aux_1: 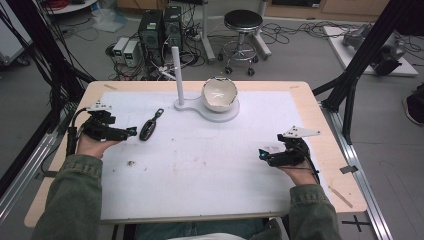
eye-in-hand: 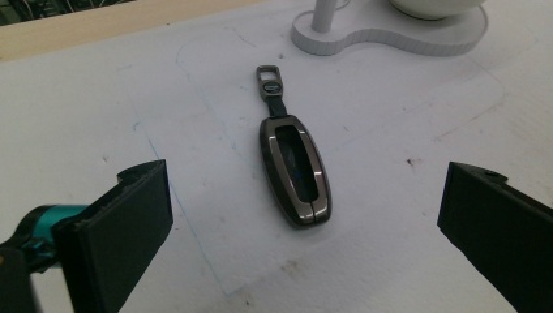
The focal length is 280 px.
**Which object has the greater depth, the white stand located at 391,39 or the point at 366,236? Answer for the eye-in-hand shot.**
The white stand located at 391,39.

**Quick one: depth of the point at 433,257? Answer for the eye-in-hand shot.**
Approximately 18.7 cm.

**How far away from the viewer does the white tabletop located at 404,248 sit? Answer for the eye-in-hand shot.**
Approximately 18.8 cm.

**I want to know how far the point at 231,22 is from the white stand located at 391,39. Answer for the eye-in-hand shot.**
Approximately 17.5 cm.

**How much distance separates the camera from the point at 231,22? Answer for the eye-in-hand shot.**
Approximately 30.6 cm.

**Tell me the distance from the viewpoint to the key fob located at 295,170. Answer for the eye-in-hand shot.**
Approximately 19.5 cm.

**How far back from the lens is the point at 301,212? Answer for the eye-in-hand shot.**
Approximately 18.0 cm.

